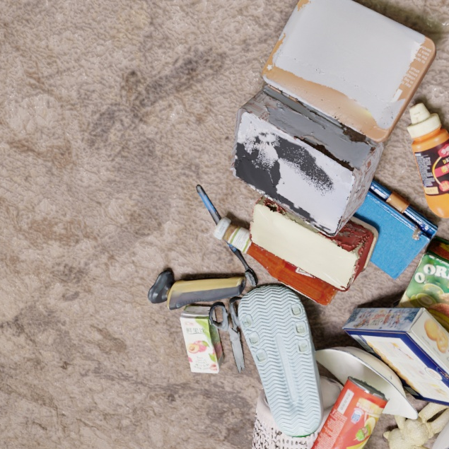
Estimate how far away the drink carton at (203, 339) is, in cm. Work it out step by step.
Edge pixels: (194, 305), (209, 373)
Real span parallel to the image plane ~ 12.1 cm
Apparent span = sqrt((209 - 194)**2 + (373 - 305)**2) = 70 px
Focal length ~ 650 px
Distance = focal length * real span / apparent span = 650 * 12.1 / 70 = 112.4 cm
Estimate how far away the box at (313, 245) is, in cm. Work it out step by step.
Edge pixels: (253, 207), (366, 263)
Real span parallel to the image plane ~ 17.6 cm
Apparent span = sqrt((366 - 253)**2 + (263 - 207)**2) = 126 px
Distance = focal length * real span / apparent span = 650 * 17.6 / 126 = 90.8 cm
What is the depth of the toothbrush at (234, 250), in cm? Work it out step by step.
Edge pixels: (197, 185), (256, 284)
Real span parallel to the image plane ~ 18.1 cm
Apparent span = sqrt((256 - 197)**2 + (284 - 185)**2) = 115 px
Distance = focal length * real span / apparent span = 650 * 18.1 / 115 = 102.3 cm
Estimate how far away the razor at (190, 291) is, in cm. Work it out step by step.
Edge pixels: (152, 285), (240, 294)
Real span parallel to the image plane ~ 14.5 cm
Apparent span = sqrt((240 - 152)**2 + (294 - 285)**2) = 88 px
Distance = focal length * real span / apparent span = 650 * 14.5 / 88 = 107.1 cm
